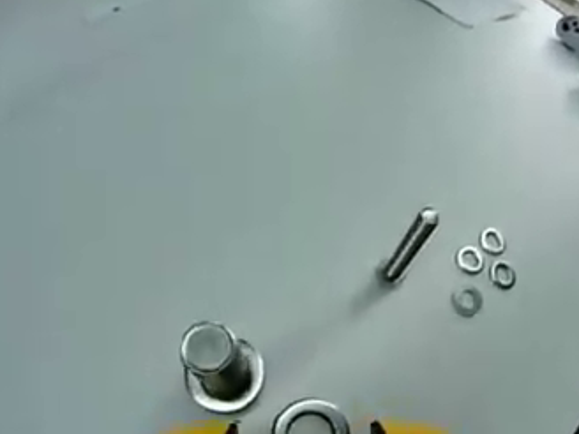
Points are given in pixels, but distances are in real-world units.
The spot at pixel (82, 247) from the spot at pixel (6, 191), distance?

9.8 cm

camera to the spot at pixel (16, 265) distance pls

19.0 cm

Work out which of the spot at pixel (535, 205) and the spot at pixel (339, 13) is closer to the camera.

the spot at pixel (535, 205)

